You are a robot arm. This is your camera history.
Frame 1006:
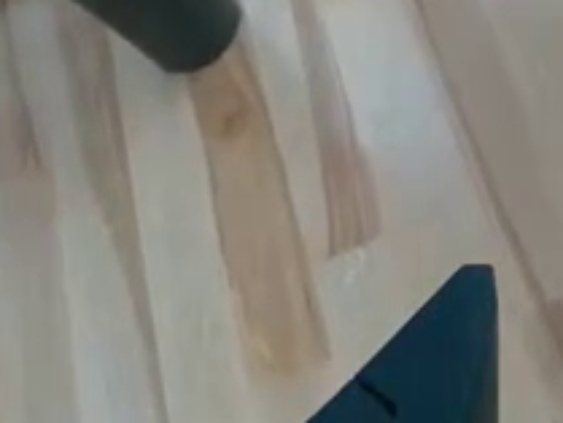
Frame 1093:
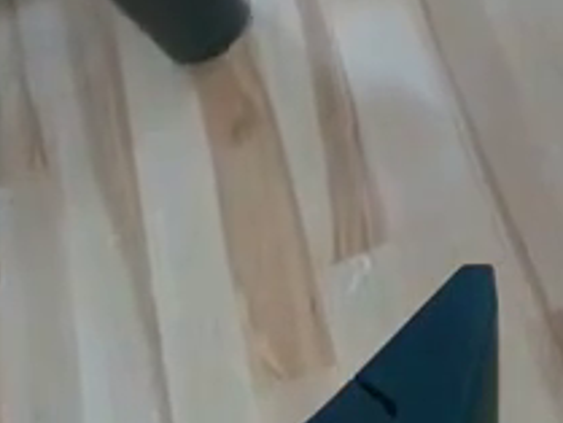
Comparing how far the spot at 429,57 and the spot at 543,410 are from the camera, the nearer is the spot at 543,410.
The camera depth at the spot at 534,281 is 40.1 cm.
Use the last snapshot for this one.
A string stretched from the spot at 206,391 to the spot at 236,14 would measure 21.4 cm.
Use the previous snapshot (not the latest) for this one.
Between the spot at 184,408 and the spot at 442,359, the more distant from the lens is the spot at 184,408.
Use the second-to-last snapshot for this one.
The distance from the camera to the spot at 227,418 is 44.1 cm.
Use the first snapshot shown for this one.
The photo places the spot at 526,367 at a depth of 38.4 cm.
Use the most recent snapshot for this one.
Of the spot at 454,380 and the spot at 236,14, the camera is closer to the spot at 454,380.
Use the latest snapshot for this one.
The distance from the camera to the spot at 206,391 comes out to 45.5 cm.
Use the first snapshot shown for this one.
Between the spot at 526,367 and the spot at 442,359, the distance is 32.7 cm.
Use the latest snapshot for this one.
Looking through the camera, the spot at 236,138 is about 50.8 cm away.
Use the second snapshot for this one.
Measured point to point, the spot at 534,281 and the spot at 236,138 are 19.3 cm apart.
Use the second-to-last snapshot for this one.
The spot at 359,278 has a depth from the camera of 43.8 cm.
